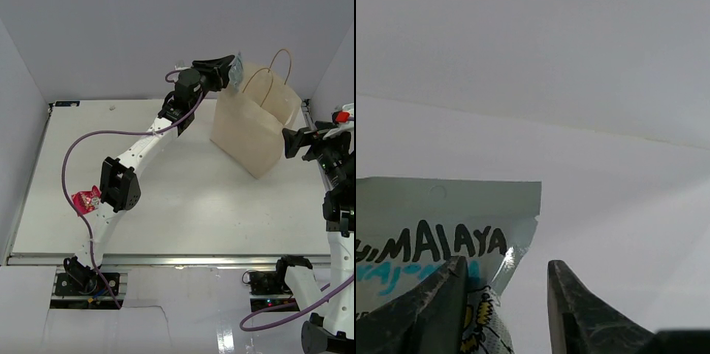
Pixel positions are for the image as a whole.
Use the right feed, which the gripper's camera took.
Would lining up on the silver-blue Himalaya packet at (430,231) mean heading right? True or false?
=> false
